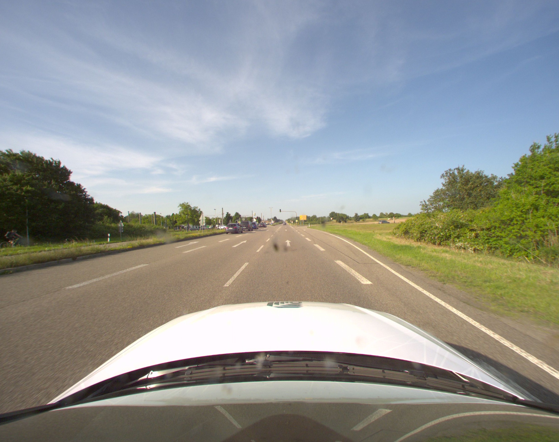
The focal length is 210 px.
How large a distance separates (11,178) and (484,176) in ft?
150

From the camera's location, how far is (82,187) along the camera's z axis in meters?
28.8

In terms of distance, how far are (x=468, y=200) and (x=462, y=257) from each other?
54.1 ft

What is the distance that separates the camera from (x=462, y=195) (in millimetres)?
20933

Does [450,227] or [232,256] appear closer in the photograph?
[232,256]

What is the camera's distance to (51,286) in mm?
5321

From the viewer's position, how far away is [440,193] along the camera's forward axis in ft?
71.5

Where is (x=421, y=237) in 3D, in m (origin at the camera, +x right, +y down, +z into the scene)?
(9.54, 1.11, 14.28)

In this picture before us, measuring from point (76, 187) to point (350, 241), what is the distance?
106ft

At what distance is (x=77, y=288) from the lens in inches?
205

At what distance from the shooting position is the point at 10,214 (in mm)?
21546

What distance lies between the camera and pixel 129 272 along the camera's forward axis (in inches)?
265

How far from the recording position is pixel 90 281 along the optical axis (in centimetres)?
570

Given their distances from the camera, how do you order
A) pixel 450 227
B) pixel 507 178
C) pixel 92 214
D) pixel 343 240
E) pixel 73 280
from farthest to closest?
pixel 92 214, pixel 343 240, pixel 450 227, pixel 507 178, pixel 73 280

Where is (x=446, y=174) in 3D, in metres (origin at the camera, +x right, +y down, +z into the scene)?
(17.51, -4.80, 22.28)

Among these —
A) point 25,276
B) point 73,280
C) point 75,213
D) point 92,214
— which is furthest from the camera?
point 92,214

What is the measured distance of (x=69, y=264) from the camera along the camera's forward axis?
8.31 m

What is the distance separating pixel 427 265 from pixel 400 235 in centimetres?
1007

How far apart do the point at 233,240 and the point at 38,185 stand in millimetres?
23459

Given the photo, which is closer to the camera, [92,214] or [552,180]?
[552,180]

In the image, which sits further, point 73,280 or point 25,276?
point 25,276

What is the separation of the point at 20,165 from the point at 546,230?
135 feet

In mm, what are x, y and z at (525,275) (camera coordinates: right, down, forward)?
(6000, 1314, 5170)
